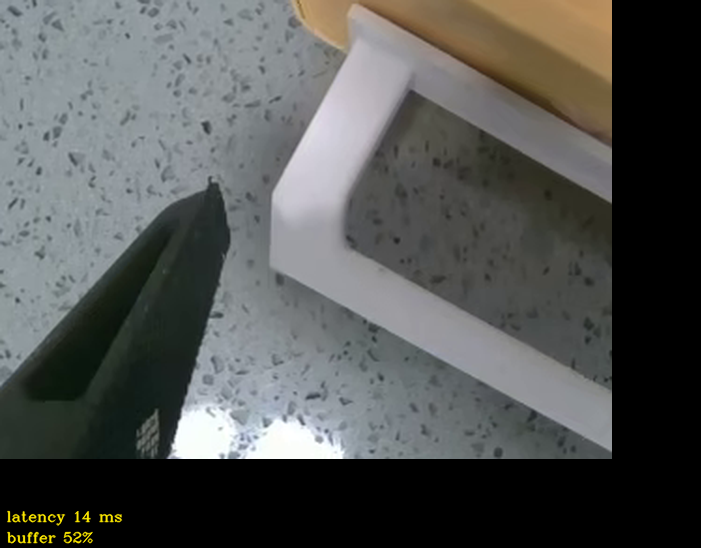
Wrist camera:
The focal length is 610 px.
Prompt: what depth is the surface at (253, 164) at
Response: about 17.5 cm

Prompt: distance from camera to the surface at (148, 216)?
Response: about 17.9 cm

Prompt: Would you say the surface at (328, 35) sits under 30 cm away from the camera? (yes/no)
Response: yes

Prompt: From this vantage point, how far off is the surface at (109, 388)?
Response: about 8.5 cm

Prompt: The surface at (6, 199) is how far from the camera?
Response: about 18.3 cm

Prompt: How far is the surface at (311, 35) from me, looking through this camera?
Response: about 17.4 cm

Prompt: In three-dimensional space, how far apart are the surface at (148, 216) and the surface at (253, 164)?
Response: about 3.3 cm

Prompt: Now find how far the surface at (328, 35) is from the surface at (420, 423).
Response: about 10.9 cm

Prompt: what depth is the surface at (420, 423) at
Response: about 17.0 cm

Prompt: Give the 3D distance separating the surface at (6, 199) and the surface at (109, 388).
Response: about 11.7 cm

